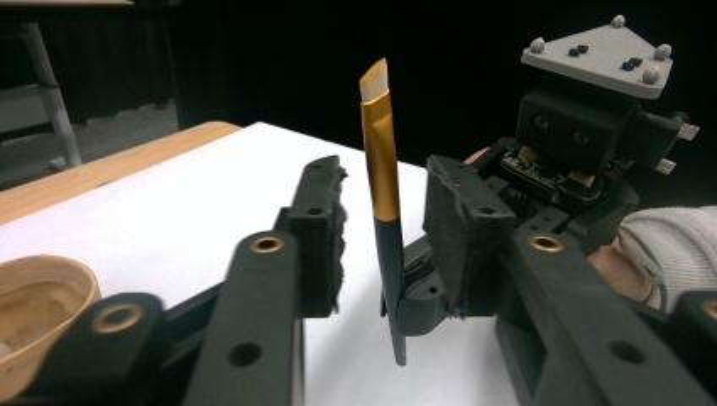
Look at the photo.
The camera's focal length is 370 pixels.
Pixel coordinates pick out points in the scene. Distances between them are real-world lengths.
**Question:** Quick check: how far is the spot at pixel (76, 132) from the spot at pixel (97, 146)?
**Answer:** Around 23.2cm

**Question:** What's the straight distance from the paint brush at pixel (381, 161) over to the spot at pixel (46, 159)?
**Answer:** Around 215.6cm

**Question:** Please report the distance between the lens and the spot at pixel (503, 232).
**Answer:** Around 8.1cm

